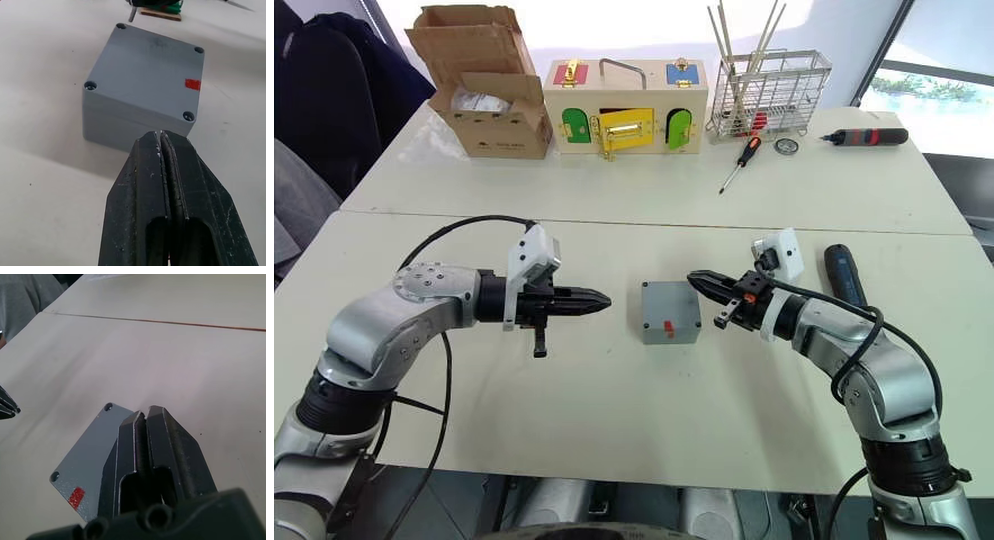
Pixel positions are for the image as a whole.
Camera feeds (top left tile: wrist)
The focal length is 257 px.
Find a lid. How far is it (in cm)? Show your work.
Position in the image: (155, 78)
Edges: (97, 62), (199, 93)
Apparent size = sqrt((199 - 97)^2 + (93 - 62)^2) = 107 px
Actual size: about 6.8 cm
Depth = focal length * actual size / apparent size = 257 * 6.8 / 107 = 16.3 cm
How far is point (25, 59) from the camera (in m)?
0.229
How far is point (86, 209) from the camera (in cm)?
16.1
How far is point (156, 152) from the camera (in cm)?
7.6
